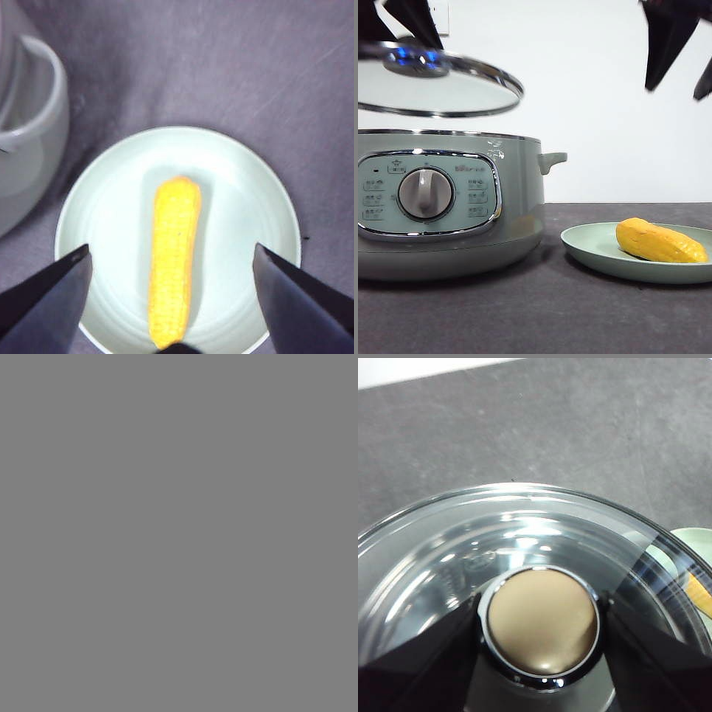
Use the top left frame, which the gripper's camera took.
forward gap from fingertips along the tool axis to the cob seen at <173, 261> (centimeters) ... 11.5
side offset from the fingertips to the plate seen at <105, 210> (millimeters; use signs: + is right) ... -61
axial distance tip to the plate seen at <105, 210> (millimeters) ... 172
